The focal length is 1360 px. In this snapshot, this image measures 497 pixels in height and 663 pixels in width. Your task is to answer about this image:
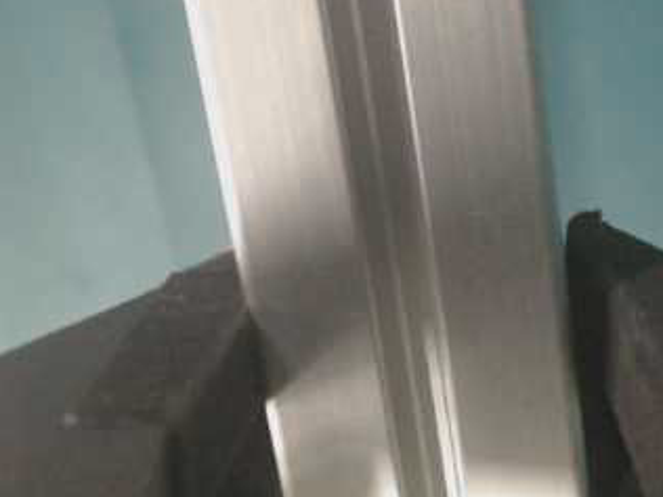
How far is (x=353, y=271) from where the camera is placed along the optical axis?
123 mm

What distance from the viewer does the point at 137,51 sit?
20.31 inches

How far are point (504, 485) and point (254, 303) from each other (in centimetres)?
3.0

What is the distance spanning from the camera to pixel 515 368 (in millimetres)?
126

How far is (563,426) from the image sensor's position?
127 mm

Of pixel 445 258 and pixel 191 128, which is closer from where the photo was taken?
pixel 445 258

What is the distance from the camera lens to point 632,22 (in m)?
0.493

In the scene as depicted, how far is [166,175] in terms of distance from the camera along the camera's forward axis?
53.2cm

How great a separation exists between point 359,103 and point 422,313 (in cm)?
2.1

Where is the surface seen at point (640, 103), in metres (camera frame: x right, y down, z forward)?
(0.115, -0.054, 0.503)

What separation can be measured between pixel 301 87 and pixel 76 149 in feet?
1.394

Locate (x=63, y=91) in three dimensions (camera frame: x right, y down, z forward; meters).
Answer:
(-0.102, -0.060, 0.524)

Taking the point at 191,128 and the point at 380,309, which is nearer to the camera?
the point at 380,309

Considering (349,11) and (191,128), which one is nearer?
(349,11)

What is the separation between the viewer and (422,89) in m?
0.119

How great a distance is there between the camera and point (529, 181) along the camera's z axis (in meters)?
0.120

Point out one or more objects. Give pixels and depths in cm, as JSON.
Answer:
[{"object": "rail", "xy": [361, 128], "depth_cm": 12.2}]
